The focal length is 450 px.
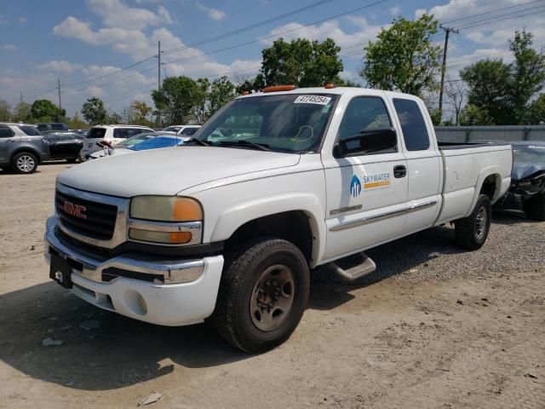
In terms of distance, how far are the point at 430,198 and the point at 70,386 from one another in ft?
12.2

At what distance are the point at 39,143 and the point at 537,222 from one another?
15.0 meters

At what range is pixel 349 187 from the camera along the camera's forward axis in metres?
3.72

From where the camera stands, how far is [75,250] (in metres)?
3.19

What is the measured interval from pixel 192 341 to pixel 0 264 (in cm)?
311

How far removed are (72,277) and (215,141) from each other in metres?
1.75

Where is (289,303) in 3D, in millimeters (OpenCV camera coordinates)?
(125, 749, 3408)

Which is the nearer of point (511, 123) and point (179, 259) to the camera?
point (179, 259)

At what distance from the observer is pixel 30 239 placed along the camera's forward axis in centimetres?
633

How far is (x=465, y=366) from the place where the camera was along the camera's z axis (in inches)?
125

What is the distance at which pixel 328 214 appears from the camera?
11.8ft

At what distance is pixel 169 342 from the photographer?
3.49m

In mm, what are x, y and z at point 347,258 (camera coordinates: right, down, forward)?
(885, 635, 5301)

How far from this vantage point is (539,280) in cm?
499

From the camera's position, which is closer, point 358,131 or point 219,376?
point 219,376

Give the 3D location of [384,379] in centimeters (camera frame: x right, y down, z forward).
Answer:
(74, 116, 300)

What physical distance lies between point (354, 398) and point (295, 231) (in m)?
1.37

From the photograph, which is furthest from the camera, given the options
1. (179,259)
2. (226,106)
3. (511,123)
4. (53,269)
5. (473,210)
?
(511,123)

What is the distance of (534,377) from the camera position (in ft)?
9.97

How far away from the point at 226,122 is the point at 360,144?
4.66ft

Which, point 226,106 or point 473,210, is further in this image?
point 473,210

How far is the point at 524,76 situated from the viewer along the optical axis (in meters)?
34.3

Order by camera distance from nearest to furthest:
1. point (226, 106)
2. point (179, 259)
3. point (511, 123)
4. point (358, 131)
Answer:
point (179, 259) < point (358, 131) < point (226, 106) < point (511, 123)
